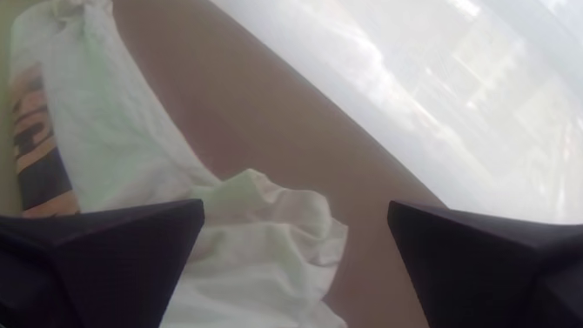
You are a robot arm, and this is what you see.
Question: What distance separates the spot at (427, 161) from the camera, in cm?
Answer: 56.5 cm.

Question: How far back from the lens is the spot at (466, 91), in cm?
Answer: Maybe 42.9 cm.

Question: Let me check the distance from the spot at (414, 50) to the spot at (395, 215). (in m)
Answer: 0.458 m or so.

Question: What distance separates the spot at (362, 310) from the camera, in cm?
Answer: 24.9 cm or so.

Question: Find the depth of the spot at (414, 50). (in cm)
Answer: Roughly 46.4 cm.

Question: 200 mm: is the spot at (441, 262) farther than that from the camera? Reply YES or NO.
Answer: NO.

